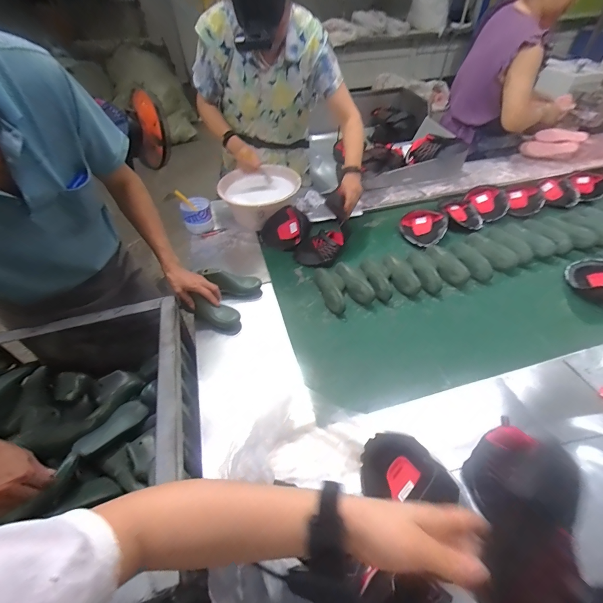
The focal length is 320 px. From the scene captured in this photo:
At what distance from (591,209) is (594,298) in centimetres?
52.4

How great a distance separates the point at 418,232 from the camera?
1.181 metres

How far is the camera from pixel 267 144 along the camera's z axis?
1.259m

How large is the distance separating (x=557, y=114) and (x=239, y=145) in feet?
4.881

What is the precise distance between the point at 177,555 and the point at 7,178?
65.1cm

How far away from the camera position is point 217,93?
112.3 cm

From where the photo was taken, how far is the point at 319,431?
2.194 feet

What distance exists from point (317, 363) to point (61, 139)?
71.0cm

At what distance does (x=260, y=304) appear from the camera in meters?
0.970

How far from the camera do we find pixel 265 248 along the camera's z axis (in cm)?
118.2

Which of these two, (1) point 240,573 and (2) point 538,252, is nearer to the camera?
(1) point 240,573

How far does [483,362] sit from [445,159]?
0.929 metres

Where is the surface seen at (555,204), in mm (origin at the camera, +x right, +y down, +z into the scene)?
(1007, -383, 1266)

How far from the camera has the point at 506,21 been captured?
1353 millimetres

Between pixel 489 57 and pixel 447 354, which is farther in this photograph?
pixel 489 57

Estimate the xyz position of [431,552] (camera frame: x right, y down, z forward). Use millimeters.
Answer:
(109, 211, 268)

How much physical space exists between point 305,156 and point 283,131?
7.43 inches

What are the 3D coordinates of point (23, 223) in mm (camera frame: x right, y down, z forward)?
(-543, -152, 624)

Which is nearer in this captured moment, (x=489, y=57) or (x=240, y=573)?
(x=240, y=573)

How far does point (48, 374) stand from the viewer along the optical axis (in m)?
0.924

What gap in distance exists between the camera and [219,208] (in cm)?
136.0

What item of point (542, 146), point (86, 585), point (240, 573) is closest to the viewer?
point (86, 585)

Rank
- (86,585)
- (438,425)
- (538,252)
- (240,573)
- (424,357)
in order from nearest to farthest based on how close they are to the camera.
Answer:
(86,585) < (240,573) < (438,425) < (424,357) < (538,252)
